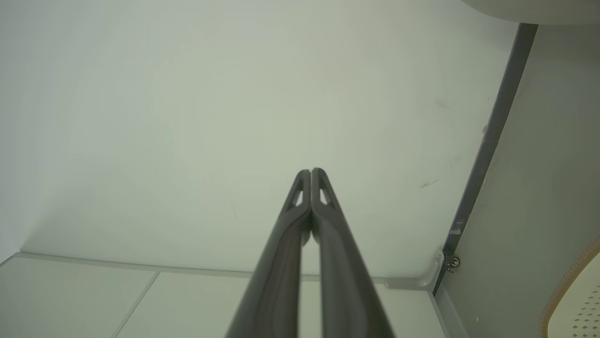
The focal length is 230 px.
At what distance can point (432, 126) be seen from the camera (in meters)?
0.689

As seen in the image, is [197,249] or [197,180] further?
[197,249]

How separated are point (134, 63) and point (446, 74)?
85.2 centimetres

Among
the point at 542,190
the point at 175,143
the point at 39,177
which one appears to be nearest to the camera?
the point at 542,190

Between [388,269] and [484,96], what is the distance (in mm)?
757

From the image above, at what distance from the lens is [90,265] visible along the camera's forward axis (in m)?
1.050

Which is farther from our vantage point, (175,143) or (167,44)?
(175,143)

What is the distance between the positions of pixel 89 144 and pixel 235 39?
624mm

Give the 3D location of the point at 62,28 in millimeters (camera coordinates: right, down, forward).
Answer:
(-640, -424, 582)

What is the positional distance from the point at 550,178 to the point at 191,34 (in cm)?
95.7

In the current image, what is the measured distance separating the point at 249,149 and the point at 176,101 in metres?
0.250

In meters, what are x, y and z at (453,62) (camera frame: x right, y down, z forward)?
(0.397, -0.324, 0.595)

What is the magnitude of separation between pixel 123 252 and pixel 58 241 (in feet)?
1.083

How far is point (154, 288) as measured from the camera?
96.3 centimetres

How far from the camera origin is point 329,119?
0.695 m

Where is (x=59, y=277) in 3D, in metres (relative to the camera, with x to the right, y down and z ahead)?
(-1.077, 0.408, 0.983)

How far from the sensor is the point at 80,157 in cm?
80.1

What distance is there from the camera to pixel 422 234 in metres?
0.920

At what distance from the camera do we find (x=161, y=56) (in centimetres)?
61.9

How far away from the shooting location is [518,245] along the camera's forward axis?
2.066 ft

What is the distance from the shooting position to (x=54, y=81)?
2.159 feet

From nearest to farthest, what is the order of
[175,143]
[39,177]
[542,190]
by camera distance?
[542,190], [175,143], [39,177]

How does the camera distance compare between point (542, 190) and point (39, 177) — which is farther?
point (39, 177)
